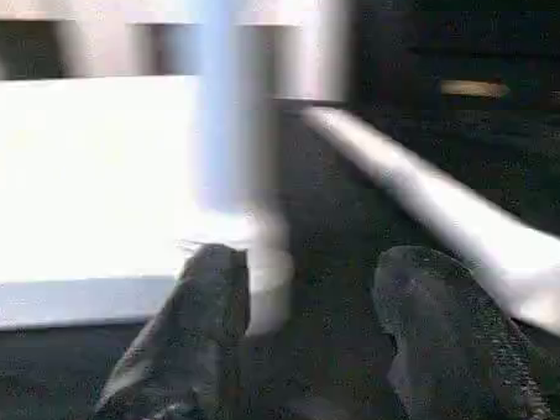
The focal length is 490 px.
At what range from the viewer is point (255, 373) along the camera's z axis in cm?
24.1

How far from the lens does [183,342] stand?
74 mm

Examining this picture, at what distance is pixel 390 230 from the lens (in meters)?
0.368

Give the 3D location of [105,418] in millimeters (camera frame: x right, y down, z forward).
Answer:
(-23, 28, 63)

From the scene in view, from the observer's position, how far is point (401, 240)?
35.3 centimetres

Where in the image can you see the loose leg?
[469, 230]

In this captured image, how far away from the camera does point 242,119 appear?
0.231 metres

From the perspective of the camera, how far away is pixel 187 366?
0.227ft

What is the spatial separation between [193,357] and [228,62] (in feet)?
0.550

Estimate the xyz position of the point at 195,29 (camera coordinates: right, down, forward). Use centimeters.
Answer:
(-3.5, -7.6, 20.8)

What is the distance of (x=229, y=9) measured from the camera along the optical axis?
0.204 metres

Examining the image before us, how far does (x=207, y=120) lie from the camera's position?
0.748ft

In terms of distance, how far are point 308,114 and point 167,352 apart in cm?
60.5
